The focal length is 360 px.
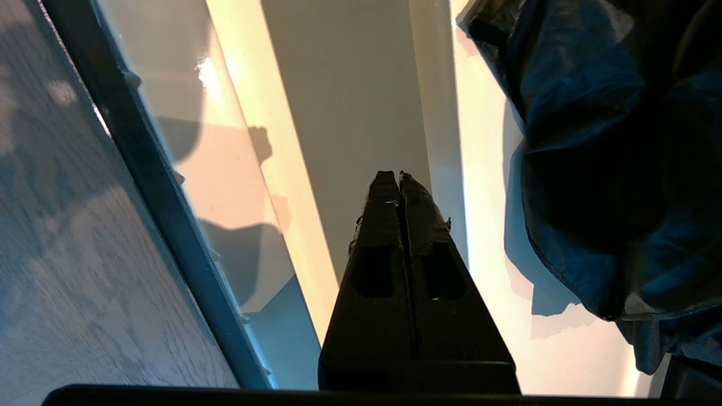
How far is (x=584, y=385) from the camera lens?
0.899 ft

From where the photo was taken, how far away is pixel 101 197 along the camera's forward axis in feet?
1.401

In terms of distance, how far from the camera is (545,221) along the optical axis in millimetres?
140

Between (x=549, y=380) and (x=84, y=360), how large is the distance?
54.5cm

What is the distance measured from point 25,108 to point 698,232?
0.531 meters

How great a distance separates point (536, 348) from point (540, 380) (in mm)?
35

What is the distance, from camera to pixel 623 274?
0.138m

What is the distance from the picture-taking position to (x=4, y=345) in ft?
1.371

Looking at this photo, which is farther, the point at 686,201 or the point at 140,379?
the point at 140,379

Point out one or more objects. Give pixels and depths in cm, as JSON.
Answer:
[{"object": "umbrella", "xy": [610, 140], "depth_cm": 12.8}]

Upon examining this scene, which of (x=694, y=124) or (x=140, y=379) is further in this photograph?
(x=140, y=379)

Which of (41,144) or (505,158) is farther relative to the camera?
(41,144)

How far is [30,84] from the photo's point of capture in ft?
1.200

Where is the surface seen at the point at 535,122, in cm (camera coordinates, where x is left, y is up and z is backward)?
(-6.4, 3.1, -13.6)

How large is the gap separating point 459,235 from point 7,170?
47.3 cm

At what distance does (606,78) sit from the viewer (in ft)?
0.375

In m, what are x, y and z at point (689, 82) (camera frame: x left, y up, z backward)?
(-0.094, 0.035, -0.104)

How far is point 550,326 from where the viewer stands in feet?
0.684
